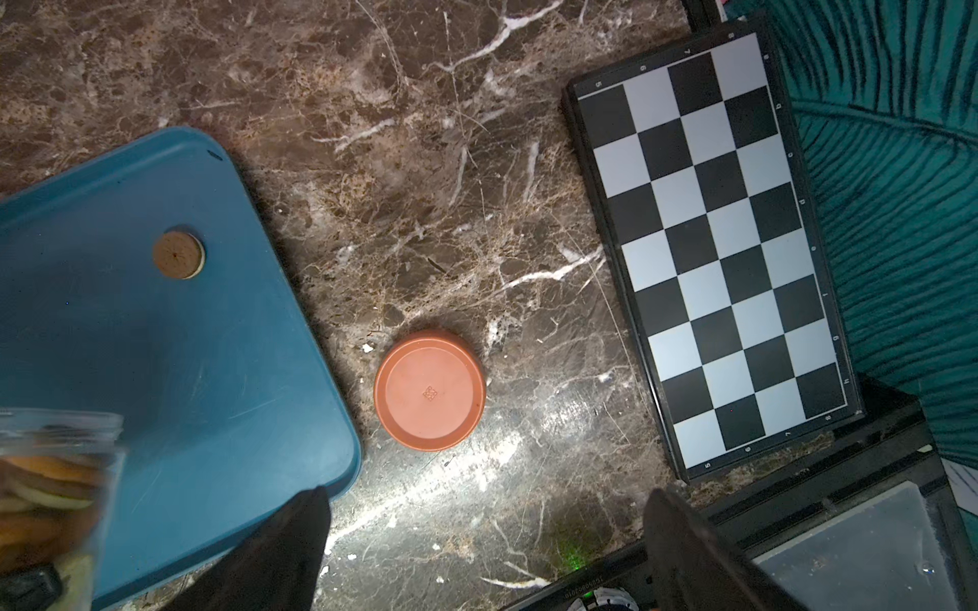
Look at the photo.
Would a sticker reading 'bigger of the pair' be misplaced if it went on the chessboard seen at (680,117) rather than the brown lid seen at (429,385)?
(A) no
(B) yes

A

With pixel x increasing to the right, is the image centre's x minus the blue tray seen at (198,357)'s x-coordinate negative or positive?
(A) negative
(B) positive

B

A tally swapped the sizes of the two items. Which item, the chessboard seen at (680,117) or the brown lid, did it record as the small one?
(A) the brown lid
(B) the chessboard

B

